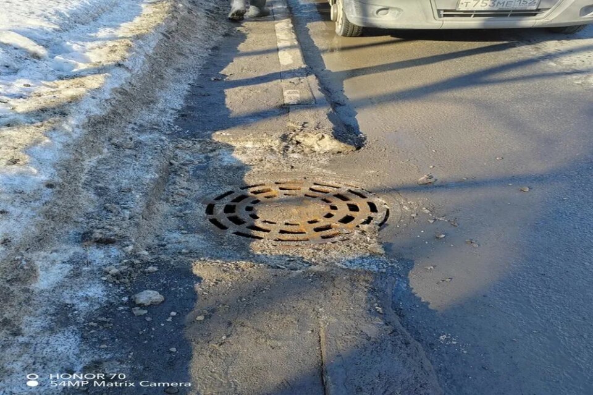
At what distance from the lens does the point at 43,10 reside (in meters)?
7.04

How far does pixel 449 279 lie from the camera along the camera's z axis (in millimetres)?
3207

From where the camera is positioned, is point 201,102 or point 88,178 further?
point 201,102

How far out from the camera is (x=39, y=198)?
344 centimetres

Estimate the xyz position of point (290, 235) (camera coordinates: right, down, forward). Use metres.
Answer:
(-0.04, 0.23, 3.66)

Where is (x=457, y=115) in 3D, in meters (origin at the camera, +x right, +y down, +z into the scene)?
(1.48, -0.75, 5.44)

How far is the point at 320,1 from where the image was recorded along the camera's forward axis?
10727 mm

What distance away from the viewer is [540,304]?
2.98 meters

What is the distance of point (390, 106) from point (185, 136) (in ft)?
6.57

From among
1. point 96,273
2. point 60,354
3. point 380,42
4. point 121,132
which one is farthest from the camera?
point 380,42

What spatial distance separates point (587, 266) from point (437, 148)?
180 cm

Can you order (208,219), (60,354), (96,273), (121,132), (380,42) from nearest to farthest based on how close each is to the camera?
(60,354)
(96,273)
(208,219)
(121,132)
(380,42)

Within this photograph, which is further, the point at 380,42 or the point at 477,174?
the point at 380,42

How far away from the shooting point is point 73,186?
374 centimetres

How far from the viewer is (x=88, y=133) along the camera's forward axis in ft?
14.5

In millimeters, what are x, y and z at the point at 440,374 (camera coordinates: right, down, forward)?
(617, 759, 2529)

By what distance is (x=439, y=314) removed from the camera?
293cm

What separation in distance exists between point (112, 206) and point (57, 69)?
8.40ft

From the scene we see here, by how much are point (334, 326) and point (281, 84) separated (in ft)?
12.6

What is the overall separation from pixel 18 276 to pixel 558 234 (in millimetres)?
3035

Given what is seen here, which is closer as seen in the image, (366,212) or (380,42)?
(366,212)

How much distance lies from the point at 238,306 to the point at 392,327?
746 mm

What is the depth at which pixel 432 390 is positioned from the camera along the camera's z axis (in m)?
2.43
